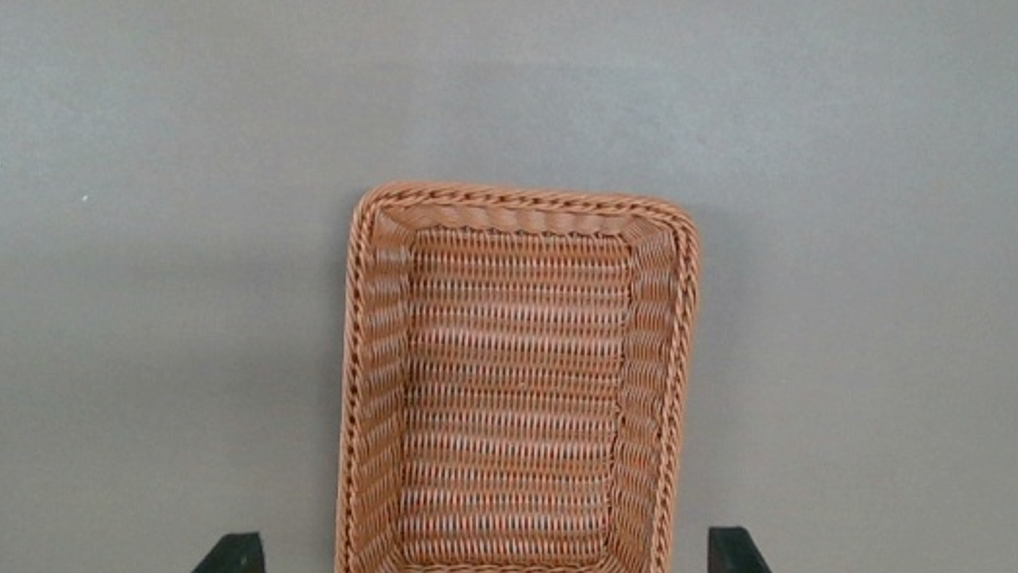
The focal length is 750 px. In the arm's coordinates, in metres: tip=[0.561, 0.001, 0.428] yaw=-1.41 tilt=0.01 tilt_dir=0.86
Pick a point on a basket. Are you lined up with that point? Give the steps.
Basket: at (521, 319)
Spot straight below the gripper: (522, 288)
Gap right in the image ~ -0.001 m
Gap up in the image ~ -0.024 m
Image right, in the arm's axes = (cos(yaw), sin(yaw)) = (cos(-1.41), sin(-1.41)) = (0.160, -0.987)
Image up, in the arm's axes = (-sin(yaw), cos(yaw)) = (0.987, 0.160)
Move = gap right * image right + gap up * image up = -0.001 * (0.160, -0.987) + (-0.024) * (0.987, 0.160) = (-0.024, -0.003) m
Target = tip + move = (0.561, 0.001) + (-0.024, -0.003) = (0.537, -0.002) m
Length of the move = sqrt((-0.024)**2 + (-0.003)**2) = 0.024 m
Lined up (within 0.02 m)? 0.024 >= 0.02, so no
